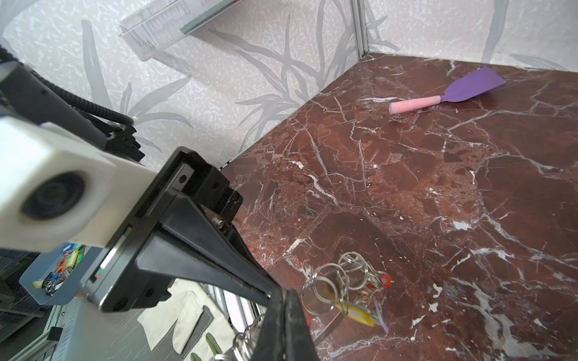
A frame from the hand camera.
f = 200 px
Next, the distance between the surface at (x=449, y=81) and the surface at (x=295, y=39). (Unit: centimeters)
Approximately 46.1 centimeters.
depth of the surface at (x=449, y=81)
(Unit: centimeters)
Approximately 49.0 centimeters.
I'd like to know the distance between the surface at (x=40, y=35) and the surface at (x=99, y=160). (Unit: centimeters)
Approximately 65.0 centimeters.
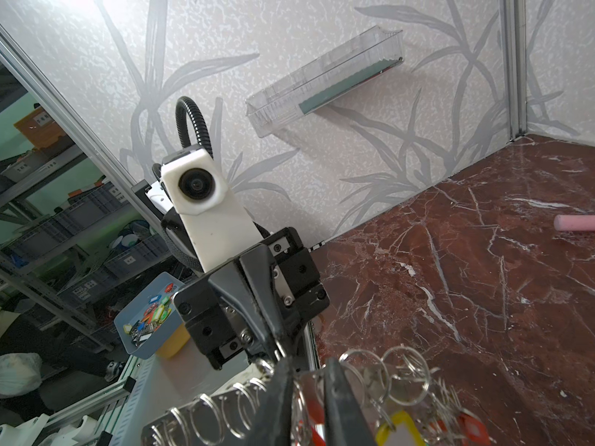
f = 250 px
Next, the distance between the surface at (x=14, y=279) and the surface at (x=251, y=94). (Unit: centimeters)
Approximately 271.0 centimeters.
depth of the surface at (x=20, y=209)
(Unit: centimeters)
Approximately 227.0 centimeters.
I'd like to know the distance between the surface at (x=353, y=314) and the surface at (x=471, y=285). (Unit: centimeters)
Approximately 21.9 centimeters.
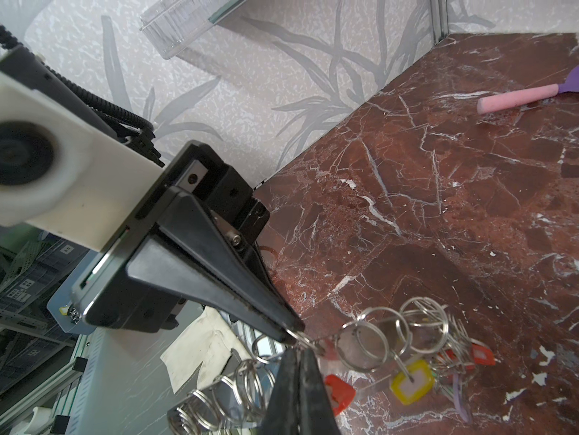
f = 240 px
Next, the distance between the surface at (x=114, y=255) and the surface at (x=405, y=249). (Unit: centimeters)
Approximately 35.5 centimeters.
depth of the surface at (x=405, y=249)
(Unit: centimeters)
Approximately 36.2 centimeters.
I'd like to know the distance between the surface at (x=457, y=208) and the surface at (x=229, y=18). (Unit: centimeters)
Approximately 59.6 centimeters.
